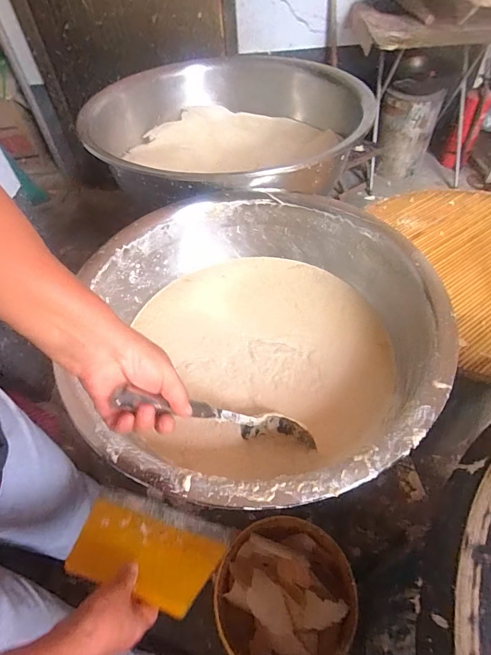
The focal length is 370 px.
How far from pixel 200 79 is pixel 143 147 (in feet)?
0.872

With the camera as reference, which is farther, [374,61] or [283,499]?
[374,61]

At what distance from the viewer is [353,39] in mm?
1638

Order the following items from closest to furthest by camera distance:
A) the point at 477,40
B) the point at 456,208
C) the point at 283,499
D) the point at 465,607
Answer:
1. the point at 465,607
2. the point at 283,499
3. the point at 456,208
4. the point at 477,40

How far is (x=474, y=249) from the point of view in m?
0.824

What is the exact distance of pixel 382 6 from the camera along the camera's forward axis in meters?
1.647

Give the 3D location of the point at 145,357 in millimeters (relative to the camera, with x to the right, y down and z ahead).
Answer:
(-86, 26, 322)

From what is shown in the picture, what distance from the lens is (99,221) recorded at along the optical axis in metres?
2.168

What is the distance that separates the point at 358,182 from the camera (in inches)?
78.44

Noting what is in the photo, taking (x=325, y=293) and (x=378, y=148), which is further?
(x=378, y=148)

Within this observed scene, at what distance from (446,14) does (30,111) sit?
1877 mm

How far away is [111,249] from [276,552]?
2.171ft

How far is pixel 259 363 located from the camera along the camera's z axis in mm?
614

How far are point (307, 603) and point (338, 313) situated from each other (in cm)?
54.8

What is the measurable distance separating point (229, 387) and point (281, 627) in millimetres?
483

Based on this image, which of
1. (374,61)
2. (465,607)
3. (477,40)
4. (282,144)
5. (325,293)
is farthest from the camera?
(374,61)

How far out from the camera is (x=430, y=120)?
66.32 inches

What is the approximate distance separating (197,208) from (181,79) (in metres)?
0.617

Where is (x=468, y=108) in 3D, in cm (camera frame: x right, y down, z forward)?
(103.1, -101.2, 172.8)

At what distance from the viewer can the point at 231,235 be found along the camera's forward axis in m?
0.761

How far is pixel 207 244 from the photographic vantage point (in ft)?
2.487

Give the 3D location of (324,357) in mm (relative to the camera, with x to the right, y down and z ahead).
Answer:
(131, 49, 618)

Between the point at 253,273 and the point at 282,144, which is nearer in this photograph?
the point at 253,273
